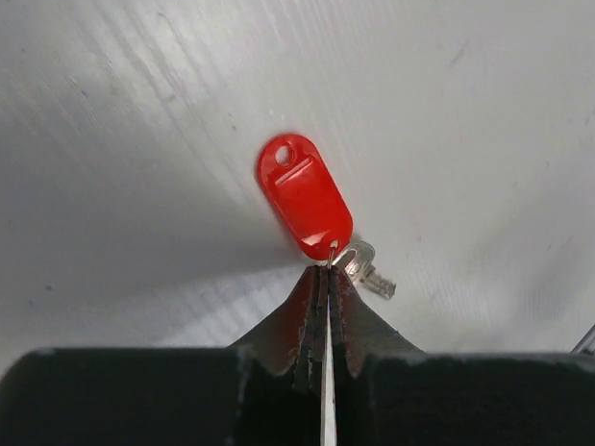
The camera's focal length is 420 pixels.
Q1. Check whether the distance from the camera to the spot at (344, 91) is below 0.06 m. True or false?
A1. false

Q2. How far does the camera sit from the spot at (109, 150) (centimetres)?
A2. About 10.9 cm.

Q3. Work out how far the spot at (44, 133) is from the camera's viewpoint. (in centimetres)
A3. The camera is 10.1 cm from the spot at (44, 133).

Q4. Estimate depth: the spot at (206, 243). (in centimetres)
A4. The camera is 13.3 cm from the spot at (206, 243).

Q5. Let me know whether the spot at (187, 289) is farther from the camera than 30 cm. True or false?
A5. false

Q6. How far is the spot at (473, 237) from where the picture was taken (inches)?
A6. Roughly 8.3 in.

